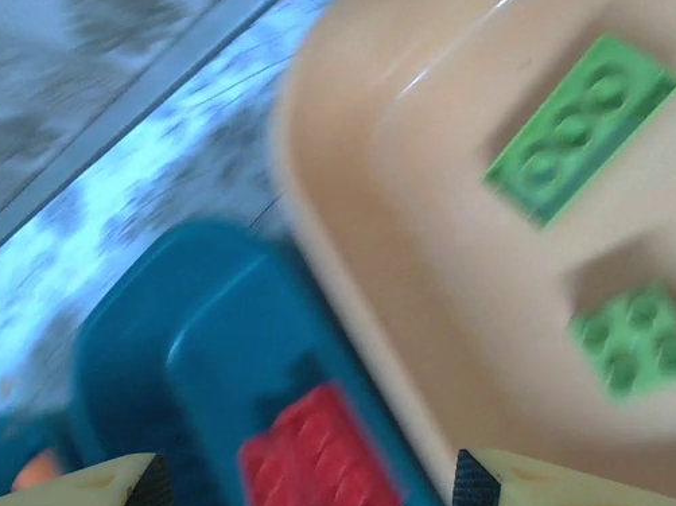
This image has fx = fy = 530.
[request] To drag the lime green brick @ [609, 94] across to the red lego @ [361, 498], does it go up or down in the image?
[reply] down
[request] Which horizontal direction should the lime green brick @ [609, 94] be moved so that it is in the centre of the image, not off to one side?
[reply] left
[request] If only the gripper can move, must it move right to line up with the red lego @ [361, 498]?
[reply] yes
